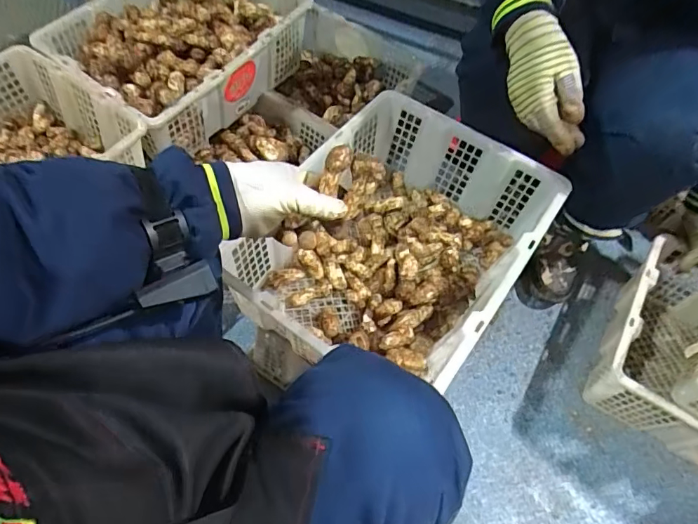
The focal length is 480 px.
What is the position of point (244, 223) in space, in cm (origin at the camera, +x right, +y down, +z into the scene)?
(-10.1, -3.8, 45.3)

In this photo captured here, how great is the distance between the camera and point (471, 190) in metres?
0.867

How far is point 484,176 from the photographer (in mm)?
838

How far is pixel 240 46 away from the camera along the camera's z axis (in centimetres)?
85.1

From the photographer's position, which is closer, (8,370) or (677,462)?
(8,370)

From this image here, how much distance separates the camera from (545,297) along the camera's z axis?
3.234 ft

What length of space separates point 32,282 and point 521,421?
2.738 feet

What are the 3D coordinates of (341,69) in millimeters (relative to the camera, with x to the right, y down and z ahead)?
(-19, -440, 1100)

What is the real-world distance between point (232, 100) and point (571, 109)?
23.58 inches

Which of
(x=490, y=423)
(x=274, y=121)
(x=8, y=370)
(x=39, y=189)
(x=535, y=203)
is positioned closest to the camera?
(x=39, y=189)

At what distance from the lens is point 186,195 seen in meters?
0.385

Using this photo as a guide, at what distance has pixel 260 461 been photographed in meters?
0.384

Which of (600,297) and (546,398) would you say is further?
(600,297)

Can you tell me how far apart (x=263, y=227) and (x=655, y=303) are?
90.6cm

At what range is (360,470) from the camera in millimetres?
352

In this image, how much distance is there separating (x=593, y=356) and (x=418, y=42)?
88.3 centimetres

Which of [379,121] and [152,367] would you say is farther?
[379,121]

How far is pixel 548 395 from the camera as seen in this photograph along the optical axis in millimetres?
928

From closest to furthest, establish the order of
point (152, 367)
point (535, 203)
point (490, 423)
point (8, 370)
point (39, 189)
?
point (39, 189) → point (8, 370) → point (152, 367) → point (535, 203) → point (490, 423)

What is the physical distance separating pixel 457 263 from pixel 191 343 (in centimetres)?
50.1

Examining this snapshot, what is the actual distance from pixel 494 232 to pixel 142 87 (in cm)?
66.9

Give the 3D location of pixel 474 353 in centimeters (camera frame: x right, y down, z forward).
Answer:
(23.8, 17.6, 94.9)

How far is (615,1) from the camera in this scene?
2.428ft
